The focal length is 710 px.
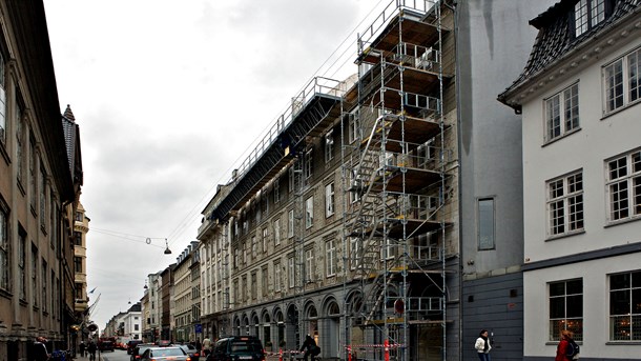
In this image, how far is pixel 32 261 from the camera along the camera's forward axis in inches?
901

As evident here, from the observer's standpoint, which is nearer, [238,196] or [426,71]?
[426,71]

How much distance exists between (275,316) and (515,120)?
2525 cm

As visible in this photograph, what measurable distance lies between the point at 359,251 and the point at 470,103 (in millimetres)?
7574

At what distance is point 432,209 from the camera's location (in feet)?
86.8

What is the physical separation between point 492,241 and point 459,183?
2433 mm

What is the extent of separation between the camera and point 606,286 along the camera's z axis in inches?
713

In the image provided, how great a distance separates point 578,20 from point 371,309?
13349mm

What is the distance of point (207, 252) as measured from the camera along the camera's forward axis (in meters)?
73.5

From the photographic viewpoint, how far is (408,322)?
81.3ft

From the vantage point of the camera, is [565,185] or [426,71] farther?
[426,71]

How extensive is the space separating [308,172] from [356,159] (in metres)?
8.32

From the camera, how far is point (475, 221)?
2461 centimetres

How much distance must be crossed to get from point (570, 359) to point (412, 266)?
1045 cm

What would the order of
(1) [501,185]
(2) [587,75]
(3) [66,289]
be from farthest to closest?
1. (3) [66,289]
2. (1) [501,185]
3. (2) [587,75]

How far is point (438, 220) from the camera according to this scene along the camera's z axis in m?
26.2

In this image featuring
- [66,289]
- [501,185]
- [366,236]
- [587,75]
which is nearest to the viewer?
[587,75]

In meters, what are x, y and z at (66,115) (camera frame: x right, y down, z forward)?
(-23.39, -6.01, 65.62)

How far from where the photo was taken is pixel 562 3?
821 inches

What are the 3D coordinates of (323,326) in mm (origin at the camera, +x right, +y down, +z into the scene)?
(134, 7431, 36219)

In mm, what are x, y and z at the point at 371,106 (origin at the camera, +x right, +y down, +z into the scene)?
(2050, -2959, 28641)

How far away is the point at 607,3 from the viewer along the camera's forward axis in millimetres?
18859

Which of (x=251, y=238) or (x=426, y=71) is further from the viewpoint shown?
(x=251, y=238)
